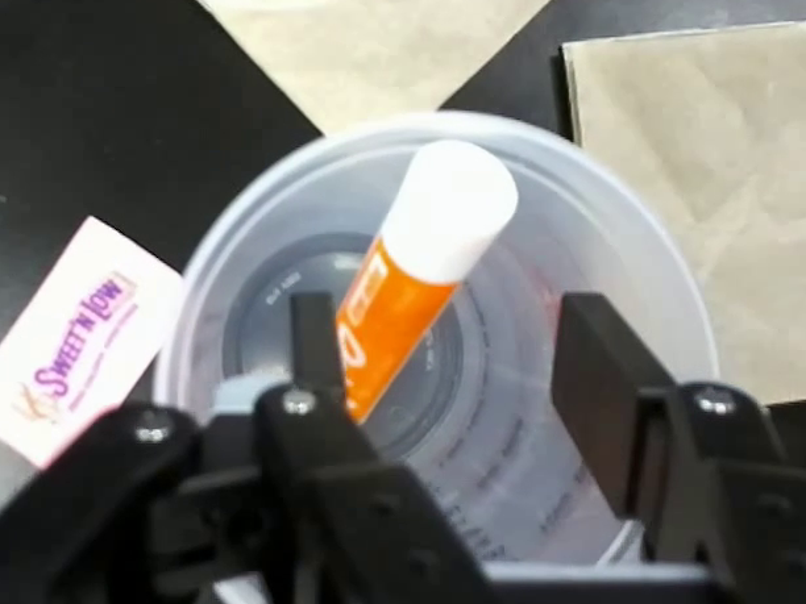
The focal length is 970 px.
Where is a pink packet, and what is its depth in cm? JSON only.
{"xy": [78, 337], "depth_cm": 25.5}
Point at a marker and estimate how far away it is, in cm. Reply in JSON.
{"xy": [395, 309], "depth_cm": 17.7}
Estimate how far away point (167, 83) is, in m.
0.261
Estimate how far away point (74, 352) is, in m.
0.255
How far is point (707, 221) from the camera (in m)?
0.270
